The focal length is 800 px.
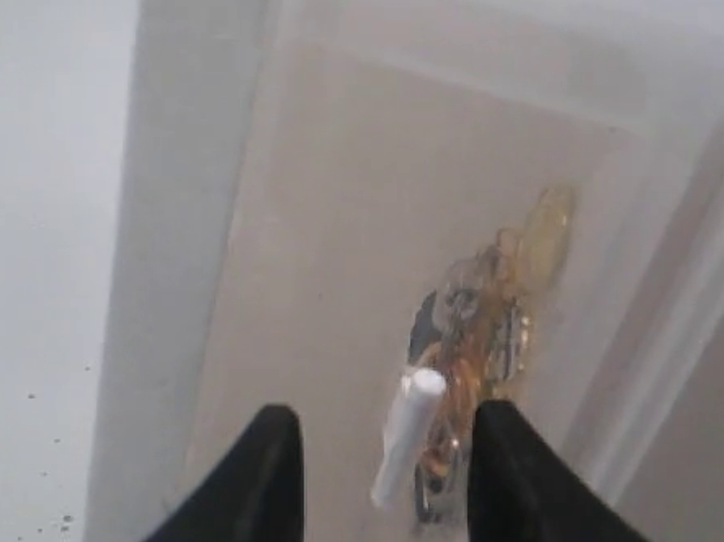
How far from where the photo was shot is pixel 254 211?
0.14 metres

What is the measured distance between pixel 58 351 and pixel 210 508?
1.350ft

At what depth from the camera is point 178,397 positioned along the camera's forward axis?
0.15 metres

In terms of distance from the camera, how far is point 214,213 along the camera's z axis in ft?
0.44

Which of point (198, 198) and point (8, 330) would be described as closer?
point (198, 198)

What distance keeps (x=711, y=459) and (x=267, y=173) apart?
0.12 meters

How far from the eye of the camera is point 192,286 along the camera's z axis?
0.14 metres

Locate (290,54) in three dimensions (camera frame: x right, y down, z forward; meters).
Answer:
(-0.011, -0.034, 0.125)

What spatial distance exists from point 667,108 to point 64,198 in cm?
35.4

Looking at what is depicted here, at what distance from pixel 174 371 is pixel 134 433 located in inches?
0.71

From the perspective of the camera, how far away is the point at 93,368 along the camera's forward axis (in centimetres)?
47.1

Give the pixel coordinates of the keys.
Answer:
(486, 327)

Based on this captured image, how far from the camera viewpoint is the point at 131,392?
6.13 inches

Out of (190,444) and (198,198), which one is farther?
(190,444)

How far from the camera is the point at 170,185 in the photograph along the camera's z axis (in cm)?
13.4

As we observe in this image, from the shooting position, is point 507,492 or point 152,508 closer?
point 507,492

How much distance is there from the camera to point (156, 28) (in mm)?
122

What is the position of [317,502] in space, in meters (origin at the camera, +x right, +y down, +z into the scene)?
(-0.010, 0.053, 0.187)
